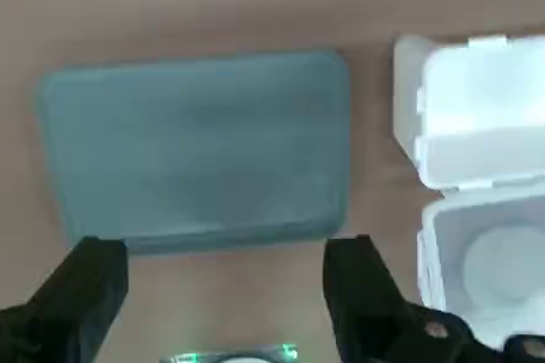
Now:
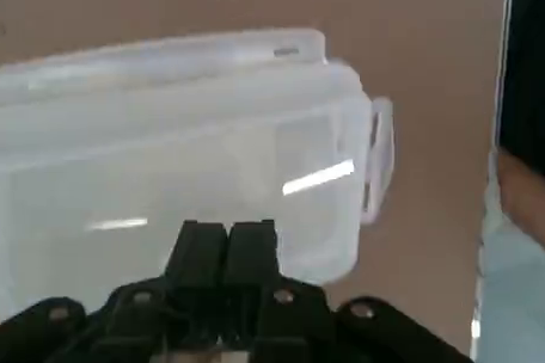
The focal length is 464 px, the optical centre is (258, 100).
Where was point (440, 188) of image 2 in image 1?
out of view
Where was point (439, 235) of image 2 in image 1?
out of view
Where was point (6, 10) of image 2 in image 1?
out of view
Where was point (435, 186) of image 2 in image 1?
out of view
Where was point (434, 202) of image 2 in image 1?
out of view
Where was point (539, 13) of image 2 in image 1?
out of view
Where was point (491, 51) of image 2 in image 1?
out of view
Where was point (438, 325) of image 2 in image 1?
out of view
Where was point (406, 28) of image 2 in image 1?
out of view
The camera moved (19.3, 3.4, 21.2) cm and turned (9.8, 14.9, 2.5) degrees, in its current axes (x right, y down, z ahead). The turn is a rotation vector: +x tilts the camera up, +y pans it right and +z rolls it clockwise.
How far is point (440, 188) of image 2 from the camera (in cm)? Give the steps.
Match in image 1: out of view, so can't triangulate
Estimated depth ≈ 49.9 cm
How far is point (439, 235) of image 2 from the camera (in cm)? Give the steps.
Match in image 1: out of view, so can't triangulate
Estimated depth ≈ 51.0 cm
